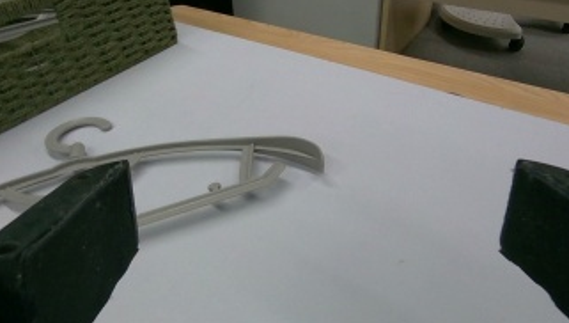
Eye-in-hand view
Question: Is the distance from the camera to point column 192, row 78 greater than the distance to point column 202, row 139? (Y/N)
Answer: Y.

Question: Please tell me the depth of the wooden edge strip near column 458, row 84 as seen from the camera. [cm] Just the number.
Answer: 43.9

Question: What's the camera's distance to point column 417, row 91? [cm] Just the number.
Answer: 40.9

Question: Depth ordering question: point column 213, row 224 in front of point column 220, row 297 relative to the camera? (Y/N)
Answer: N.

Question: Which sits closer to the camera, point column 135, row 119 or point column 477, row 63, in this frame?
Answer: point column 135, row 119

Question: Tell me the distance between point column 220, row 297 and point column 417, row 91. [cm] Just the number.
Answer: 29.2

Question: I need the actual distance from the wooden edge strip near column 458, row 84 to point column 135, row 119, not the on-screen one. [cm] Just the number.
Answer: 36.1

